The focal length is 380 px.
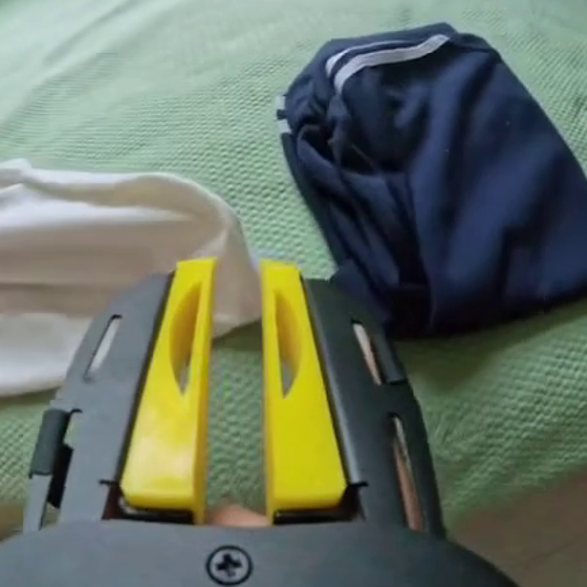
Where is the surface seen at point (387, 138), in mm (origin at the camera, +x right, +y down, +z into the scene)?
(72, -114, 267)

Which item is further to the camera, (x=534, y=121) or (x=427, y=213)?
(x=534, y=121)

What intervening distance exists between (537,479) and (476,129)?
0.931 ft

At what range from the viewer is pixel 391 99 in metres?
0.286

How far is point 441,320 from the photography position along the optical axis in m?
0.214

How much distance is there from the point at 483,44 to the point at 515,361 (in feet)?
1.057

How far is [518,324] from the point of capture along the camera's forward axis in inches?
9.67

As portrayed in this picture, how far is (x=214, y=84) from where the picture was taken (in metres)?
0.360

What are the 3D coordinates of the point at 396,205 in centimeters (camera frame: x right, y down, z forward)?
(6.6, -5.5, 23.4)

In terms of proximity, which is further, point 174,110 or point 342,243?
point 174,110

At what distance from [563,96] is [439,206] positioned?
0.262m

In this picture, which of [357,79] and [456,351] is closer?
[456,351]

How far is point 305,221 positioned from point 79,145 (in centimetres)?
27.2

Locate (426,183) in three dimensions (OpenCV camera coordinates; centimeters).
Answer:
(9.7, -7.7, 25.9)

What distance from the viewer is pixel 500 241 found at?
0.238 m

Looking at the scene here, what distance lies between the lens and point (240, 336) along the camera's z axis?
0.243 metres

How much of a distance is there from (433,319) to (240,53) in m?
0.365

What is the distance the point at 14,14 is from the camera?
64.5cm

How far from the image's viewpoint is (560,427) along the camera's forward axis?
23.1cm

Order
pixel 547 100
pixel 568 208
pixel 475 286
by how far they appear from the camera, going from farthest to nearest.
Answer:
pixel 547 100, pixel 568 208, pixel 475 286

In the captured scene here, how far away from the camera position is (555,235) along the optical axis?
25.4 centimetres

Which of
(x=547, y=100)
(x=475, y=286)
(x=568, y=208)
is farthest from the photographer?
(x=547, y=100)

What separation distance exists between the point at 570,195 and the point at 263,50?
0.347 m
